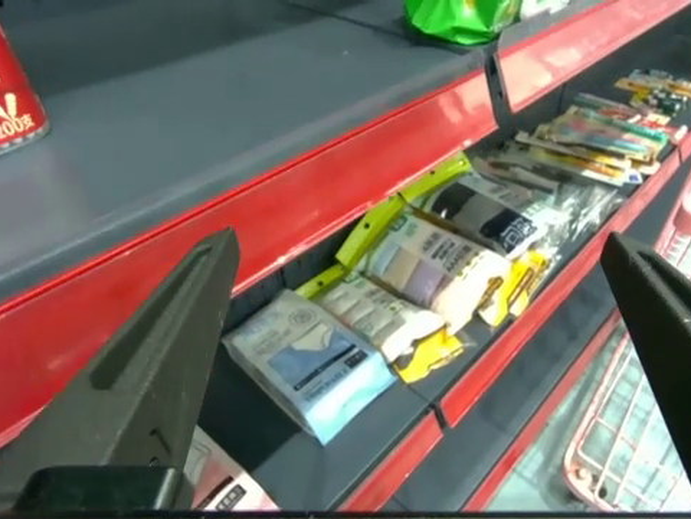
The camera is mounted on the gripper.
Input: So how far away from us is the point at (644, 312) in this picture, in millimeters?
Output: approx. 106 mm
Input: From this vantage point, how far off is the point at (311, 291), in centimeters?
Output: approx. 69.9 cm
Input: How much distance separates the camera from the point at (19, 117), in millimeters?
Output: approx. 223 mm
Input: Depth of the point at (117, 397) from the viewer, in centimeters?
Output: approx. 8.2 cm
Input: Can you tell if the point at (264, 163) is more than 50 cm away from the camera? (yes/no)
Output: no
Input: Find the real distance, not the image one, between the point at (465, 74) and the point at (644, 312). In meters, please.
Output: approx. 0.208 m
